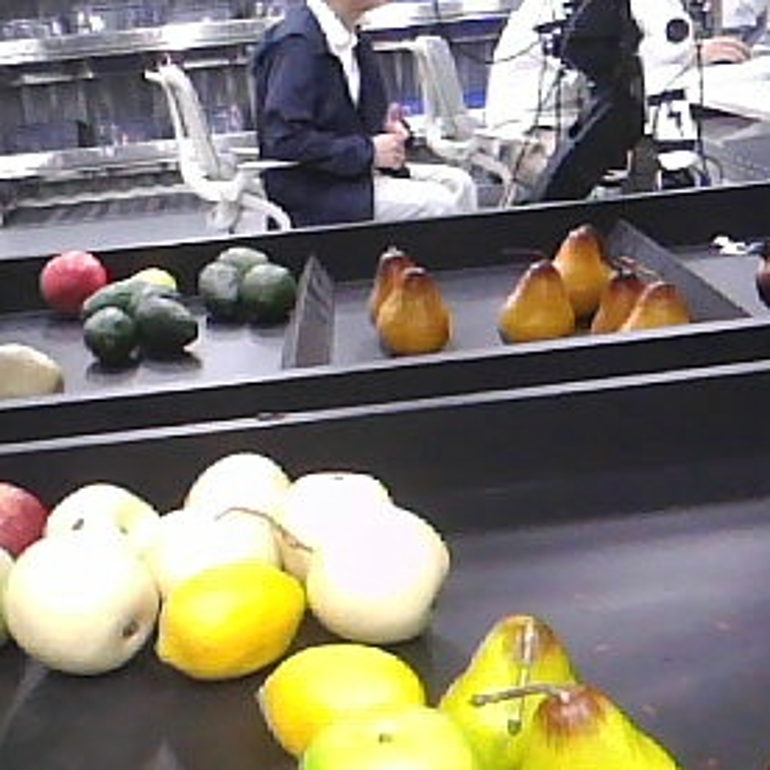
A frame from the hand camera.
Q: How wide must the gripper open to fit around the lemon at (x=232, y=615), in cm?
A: 7.8 cm
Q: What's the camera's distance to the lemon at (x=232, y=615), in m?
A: 0.761 m
